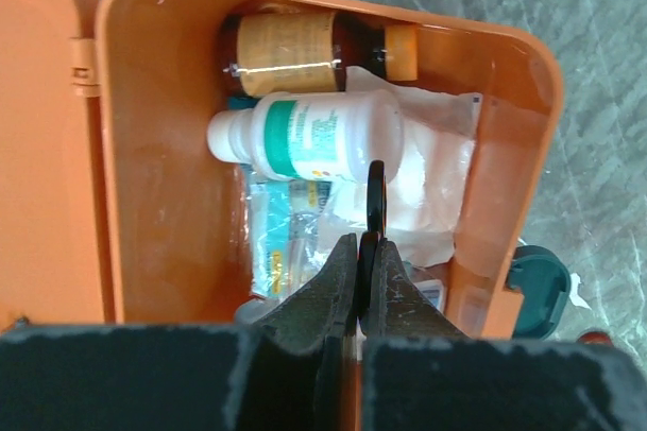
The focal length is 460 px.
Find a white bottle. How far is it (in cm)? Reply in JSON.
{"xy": [312, 136], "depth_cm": 20.8}
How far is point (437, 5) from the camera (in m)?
0.259
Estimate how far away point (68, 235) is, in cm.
21.6
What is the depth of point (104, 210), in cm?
18.5
